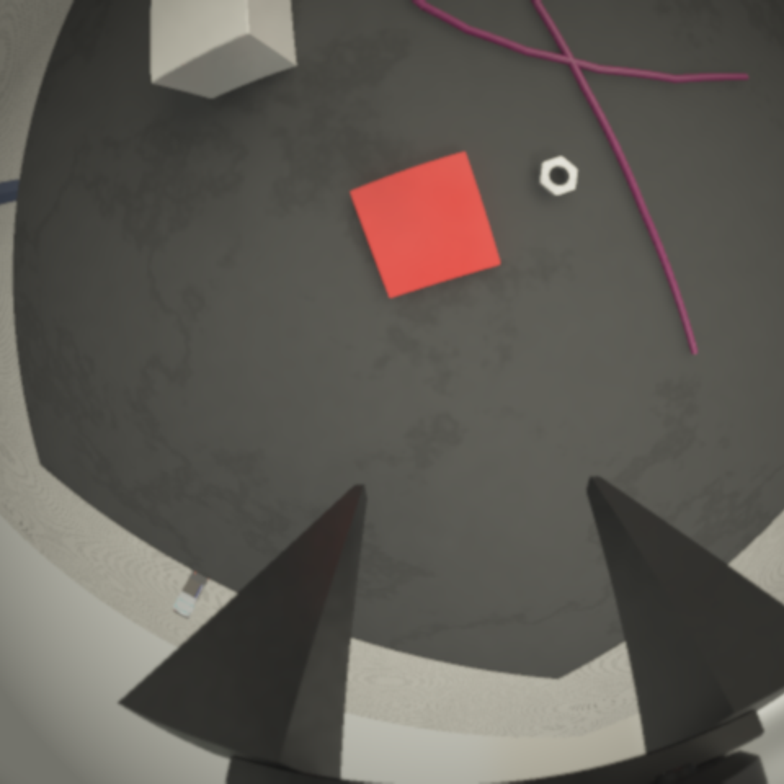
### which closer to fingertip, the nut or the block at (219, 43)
The nut.

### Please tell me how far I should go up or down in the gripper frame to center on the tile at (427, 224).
Up by 2.4 inches.

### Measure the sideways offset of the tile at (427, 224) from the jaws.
Left by 0.6 inches.

